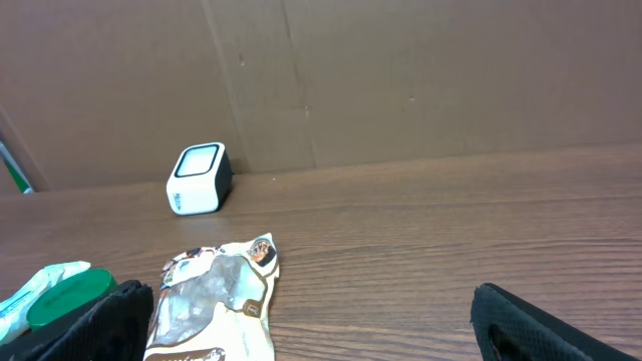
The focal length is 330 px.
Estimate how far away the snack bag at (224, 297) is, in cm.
37.5
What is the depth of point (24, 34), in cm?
68.3
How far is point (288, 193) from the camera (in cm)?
58.1
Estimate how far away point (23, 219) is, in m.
0.698
